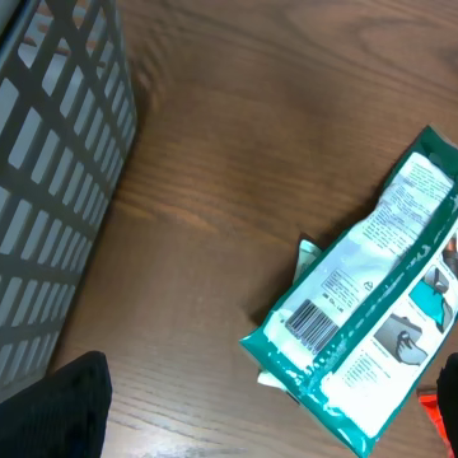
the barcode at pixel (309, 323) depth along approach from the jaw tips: 20cm
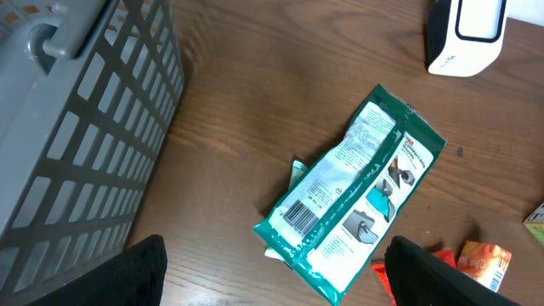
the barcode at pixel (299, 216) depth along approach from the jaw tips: 20cm
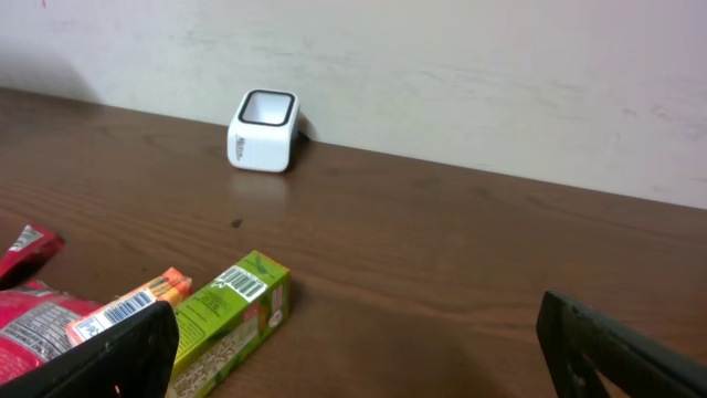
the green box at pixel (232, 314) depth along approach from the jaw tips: 10cm
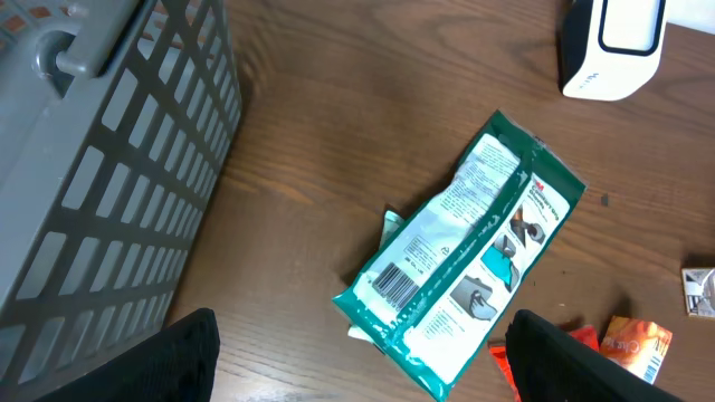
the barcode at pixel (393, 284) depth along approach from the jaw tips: 20cm
